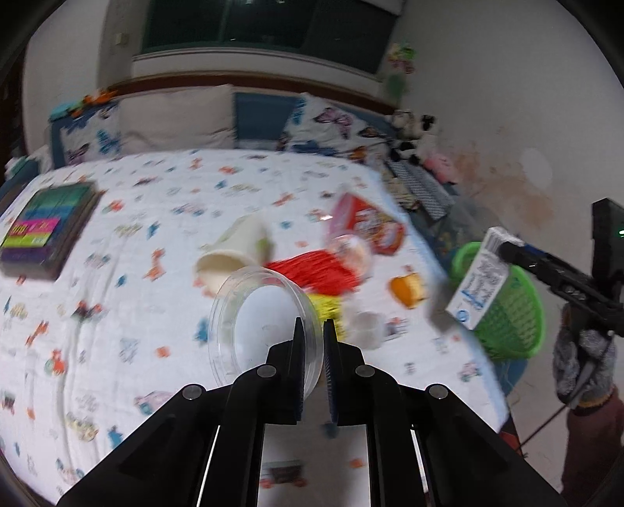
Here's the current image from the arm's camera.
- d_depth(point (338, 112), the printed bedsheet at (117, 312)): 0.864 m
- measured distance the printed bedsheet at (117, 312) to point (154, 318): 0.051 m
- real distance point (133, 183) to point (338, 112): 1.075 m
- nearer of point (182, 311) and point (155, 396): Point (155, 396)
